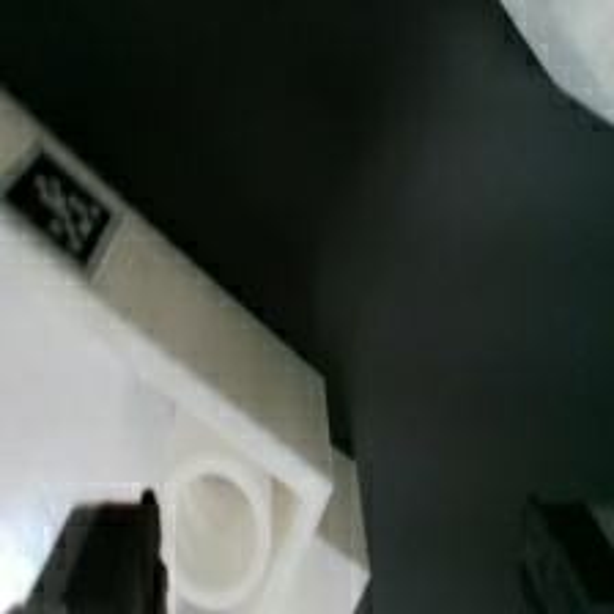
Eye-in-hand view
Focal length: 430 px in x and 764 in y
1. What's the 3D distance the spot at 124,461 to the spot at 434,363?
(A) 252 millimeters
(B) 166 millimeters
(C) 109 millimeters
(C) 109 millimeters
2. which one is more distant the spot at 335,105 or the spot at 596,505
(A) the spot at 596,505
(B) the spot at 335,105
(A) the spot at 596,505
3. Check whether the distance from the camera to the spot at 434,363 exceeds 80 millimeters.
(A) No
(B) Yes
(B) Yes
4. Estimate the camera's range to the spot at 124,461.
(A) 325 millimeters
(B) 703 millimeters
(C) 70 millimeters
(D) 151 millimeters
(D) 151 millimeters
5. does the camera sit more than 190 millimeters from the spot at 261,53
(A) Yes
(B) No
(B) No
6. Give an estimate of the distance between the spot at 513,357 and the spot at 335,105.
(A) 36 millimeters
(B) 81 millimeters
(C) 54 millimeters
(B) 81 millimeters
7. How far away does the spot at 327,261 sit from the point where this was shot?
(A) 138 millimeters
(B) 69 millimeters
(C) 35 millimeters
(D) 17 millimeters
(A) 138 millimeters
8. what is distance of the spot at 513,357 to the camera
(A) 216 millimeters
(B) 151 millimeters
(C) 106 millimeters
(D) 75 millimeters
(B) 151 millimeters
